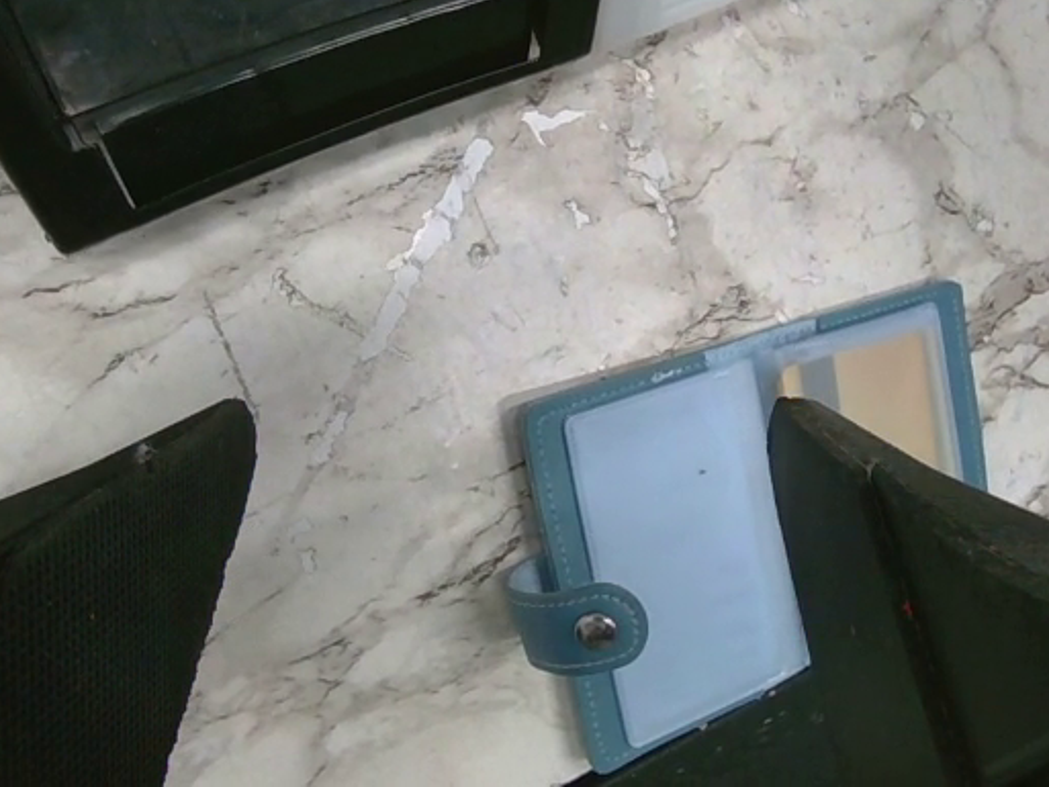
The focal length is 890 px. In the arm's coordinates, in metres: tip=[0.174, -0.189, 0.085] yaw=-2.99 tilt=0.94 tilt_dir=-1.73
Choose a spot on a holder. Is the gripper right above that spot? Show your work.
Holder: at (702, 522)
Going straight down, the gripper lands at: (398, 383)
Offset right in the image ≈ 0.084 m
Offset up in the image ≈ -0.040 m
Image right, in the arm's axes = (cos(yaw), sin(yaw)) = (cos(-2.99), sin(-2.99)) = (-0.989, -0.151)
Image up, in the arm's axes = (-sin(yaw), cos(yaw)) = (0.151, -0.989)
Move = offset right × image right + offset up × image up = 0.084 × (-0.989, -0.151) + (-0.040) × (0.151, -0.989) = (-0.089, 0.027) m
Target = tip + move = (0.174, -0.189) + (-0.089, 0.027) = (0.085, -0.162) m
Length of the move = √((-0.089)² + 0.027²) = 0.093 m
Lined up (within 0.02 m)? 0.093 ≥ 0.02, so no
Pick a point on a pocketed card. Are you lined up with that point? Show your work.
Pocketed card: at (884, 389)
Going straight down, the gripper lands at: (398, 383)
Offset right in the image ≈ 0.145 m
Offset up in the image ≈ -0.005 m
Image right, in the arm's axes = (cos(yaw), sin(yaw)) = (cos(-2.99), sin(-2.99)) = (-0.989, -0.151)
Image up, in the arm's axes = (-sin(yaw), cos(yaw)) = (0.151, -0.989)
Move = offset right × image right + offset up × image up = 0.145 × (-0.989, -0.151) + (-0.005) × (0.151, -0.989) = (-0.144, -0.017) m
Target = tip + move = (0.174, -0.189) + (-0.144, -0.017) = (0.030, -0.206) m
Length of the move = √((-0.144)² + (-0.017)²) = 0.145 m
Lined up (within 0.02 m)? 0.145 ≥ 0.02, so no
